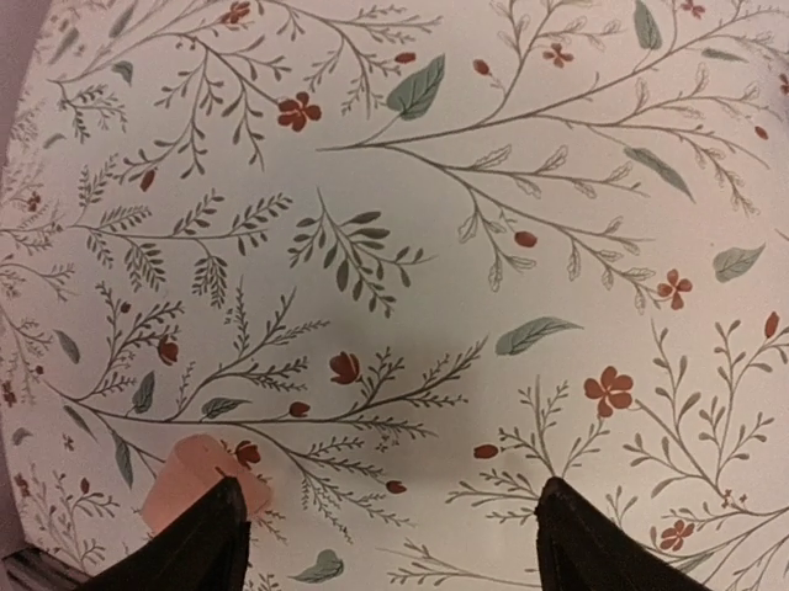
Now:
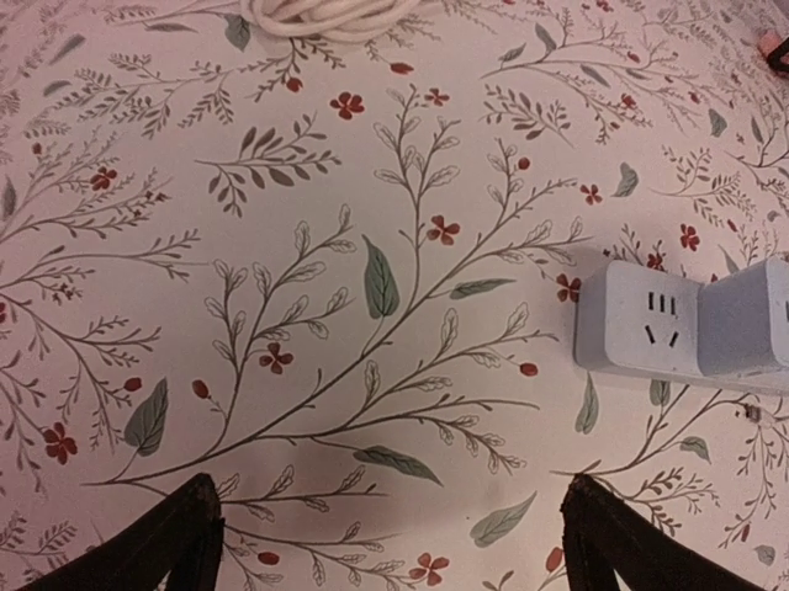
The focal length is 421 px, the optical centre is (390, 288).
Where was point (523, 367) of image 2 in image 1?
[757, 129]
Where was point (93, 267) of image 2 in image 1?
out of view
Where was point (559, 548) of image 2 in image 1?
[776, 314]
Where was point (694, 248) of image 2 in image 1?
out of view
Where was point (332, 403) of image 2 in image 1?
[607, 101]
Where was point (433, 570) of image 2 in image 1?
[678, 292]
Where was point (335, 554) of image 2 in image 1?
[595, 247]
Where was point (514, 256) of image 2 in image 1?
[748, 46]
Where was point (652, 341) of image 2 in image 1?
out of view
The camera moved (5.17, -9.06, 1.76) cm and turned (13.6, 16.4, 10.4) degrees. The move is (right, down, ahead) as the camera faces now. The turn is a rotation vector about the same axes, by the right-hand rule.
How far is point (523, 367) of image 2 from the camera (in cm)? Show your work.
Same point in image 1: (757, 129)
Lens distortion: too large to triangulate
Estimated depth ≈ 16.5 cm
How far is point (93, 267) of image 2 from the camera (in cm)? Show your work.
Same point in image 1: out of view, so can't triangulate
Estimated depth ≈ 15.8 cm
